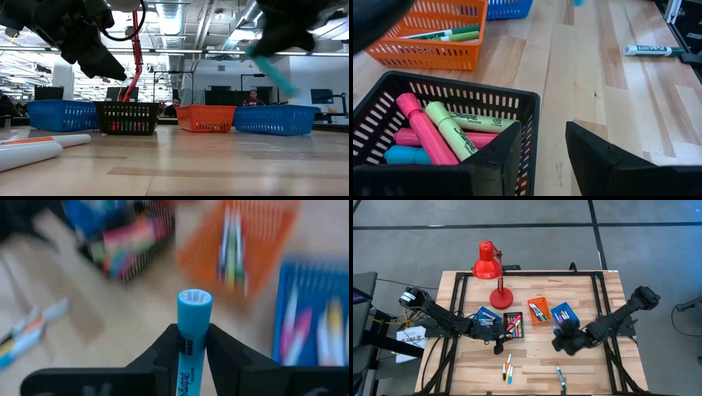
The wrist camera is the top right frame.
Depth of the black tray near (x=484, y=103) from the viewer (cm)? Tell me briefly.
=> About 19.1 centimeters from the camera.
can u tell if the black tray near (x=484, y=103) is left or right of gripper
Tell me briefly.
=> The black tray near (x=484, y=103)? left.
